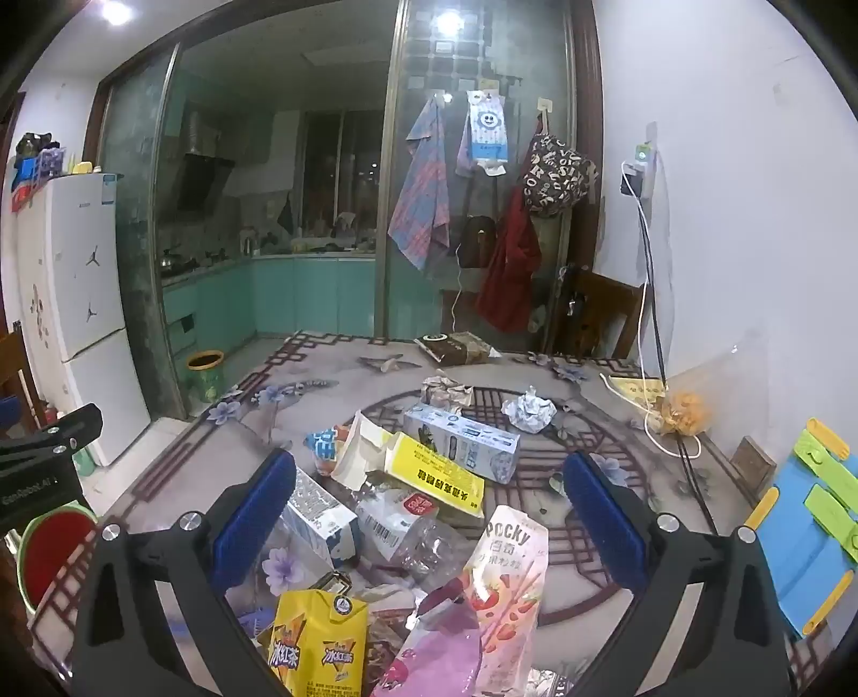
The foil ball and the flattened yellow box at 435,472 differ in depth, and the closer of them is the flattened yellow box.
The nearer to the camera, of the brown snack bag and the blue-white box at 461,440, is the blue-white box.
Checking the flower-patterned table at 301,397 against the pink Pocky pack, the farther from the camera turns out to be the flower-patterned table.
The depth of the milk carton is 24.2 cm.
